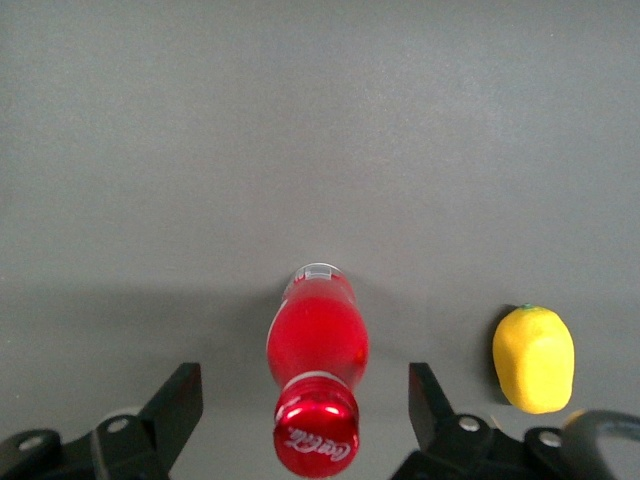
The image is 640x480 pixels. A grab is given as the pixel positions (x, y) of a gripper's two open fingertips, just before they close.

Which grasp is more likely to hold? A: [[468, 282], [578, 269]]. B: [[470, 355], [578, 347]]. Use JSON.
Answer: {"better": "B", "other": "misses"}

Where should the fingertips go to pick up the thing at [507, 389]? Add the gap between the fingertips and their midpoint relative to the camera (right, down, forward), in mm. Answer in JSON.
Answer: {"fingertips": [[497, 401], [553, 303]], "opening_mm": 88, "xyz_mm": [156, 87, 296]}

